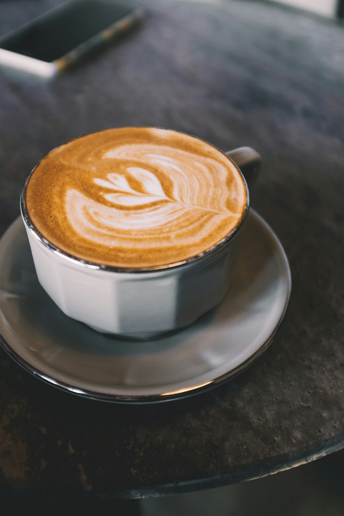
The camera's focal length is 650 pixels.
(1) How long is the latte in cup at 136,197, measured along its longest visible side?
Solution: Approximately 9.9 centimetres
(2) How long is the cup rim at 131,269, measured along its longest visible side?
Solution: Approximately 8.8 centimetres
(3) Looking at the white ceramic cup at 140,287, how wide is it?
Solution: Approximately 8.4 centimetres
